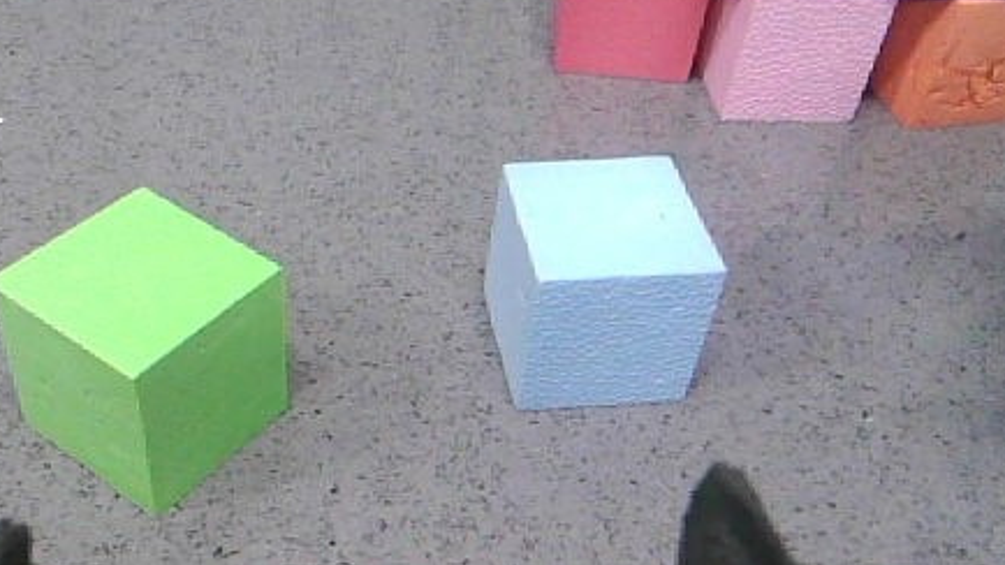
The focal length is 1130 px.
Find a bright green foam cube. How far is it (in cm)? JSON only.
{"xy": [142, 323], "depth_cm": 31.4}
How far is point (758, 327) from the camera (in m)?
0.413
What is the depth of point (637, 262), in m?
0.346
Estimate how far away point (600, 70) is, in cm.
52.6
